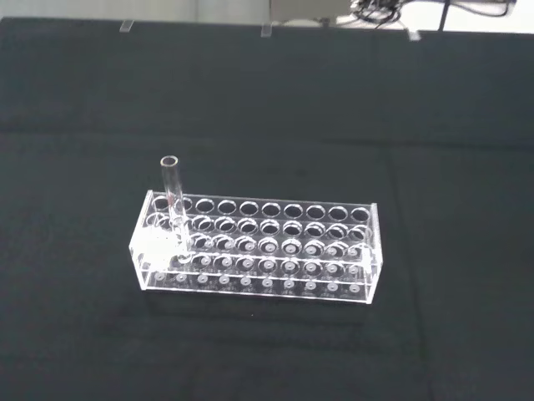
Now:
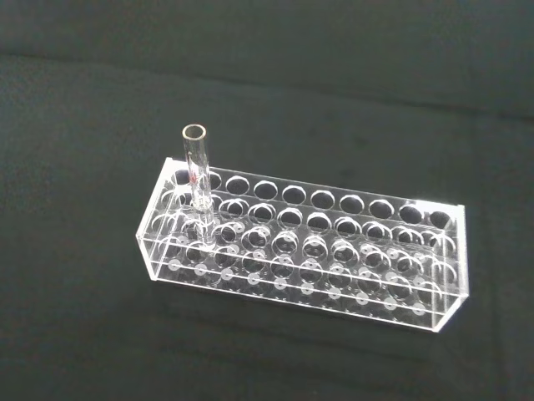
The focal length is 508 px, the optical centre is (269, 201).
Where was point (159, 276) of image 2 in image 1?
[148, 285]
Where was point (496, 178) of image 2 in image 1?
[408, 189]
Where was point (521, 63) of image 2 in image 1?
[422, 104]
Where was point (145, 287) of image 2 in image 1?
[137, 295]
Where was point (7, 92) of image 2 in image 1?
[8, 159]
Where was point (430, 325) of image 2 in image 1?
[364, 298]
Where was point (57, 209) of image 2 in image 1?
[59, 244]
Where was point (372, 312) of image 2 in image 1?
[320, 294]
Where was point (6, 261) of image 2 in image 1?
[21, 287]
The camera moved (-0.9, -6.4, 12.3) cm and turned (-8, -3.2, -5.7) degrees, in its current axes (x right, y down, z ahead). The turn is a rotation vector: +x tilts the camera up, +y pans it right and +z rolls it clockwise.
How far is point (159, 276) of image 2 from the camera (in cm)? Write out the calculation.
In image 1: (148, 285)
Lens distortion: small
With the camera's turn undone = (148, 285) rotated by (8, 3.2, 5.7) degrees = (175, 202)
Disparity in y = 202 - 276 = -74 px
Pixels from centre = 202 - 201 = 1 px
Depth = (focal length · move down - pixels from centre · move ahead) / disparity = (508 · (-6.4) - 1 · 12.3) / (-74) = (-3251.2 - 12.3) / (-74) = -3263.5 / (-74) = 44.1 cm
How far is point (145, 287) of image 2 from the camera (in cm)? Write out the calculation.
In image 1: (137, 295)
Lens distortion: small
With the camera's turn undone = (137, 295) rotated by (8, 3.2, 5.7) degrees = (164, 211)
Disparity in y = 211 - 287 = -76 px
Pixels from centre = 211 - 201 = 10 px
Depth = (focal length · move down - pixels from centre · move ahead) / disparity = (508 · (-6.4) - 10 · 12.3) / (-76) = (-3251.2 - 123) / (-76) = -3374.2 / (-76) = 44.4 cm
